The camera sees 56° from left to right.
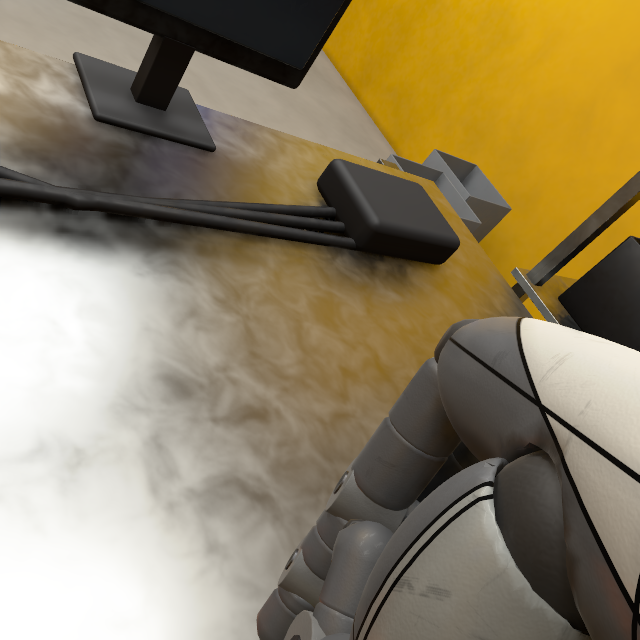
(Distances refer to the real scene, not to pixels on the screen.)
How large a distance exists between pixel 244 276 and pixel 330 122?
3.128m

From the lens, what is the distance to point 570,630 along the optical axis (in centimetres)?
7.5

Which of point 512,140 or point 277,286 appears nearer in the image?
point 277,286

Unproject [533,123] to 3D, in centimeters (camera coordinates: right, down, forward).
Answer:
(118.9, -109.4, 336.1)

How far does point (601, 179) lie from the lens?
306.7 centimetres

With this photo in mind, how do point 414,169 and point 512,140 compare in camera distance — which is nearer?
point 414,169

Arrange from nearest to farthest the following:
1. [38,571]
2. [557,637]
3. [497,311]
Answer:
[557,637]
[38,571]
[497,311]

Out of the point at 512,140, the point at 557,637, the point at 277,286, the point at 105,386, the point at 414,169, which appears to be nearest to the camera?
the point at 557,637

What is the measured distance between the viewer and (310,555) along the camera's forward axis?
6.28 inches

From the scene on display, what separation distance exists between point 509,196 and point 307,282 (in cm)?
278.3

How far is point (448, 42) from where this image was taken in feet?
12.544

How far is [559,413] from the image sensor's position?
0.085 m

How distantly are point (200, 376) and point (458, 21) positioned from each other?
147.82 inches

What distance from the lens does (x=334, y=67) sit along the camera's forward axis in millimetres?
4604

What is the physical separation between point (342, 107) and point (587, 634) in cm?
429.3

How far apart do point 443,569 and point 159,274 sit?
29.61 inches

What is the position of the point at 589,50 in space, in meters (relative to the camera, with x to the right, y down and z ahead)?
(1.404, -1.404, 3.144)

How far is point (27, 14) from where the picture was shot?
2.582 m

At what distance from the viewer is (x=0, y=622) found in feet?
1.468

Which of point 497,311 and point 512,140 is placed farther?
point 512,140

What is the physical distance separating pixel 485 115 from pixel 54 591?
363.2cm

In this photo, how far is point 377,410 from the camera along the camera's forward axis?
2.836 ft

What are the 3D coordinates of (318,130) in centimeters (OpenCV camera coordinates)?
(-0.9, -112.6, 358.8)
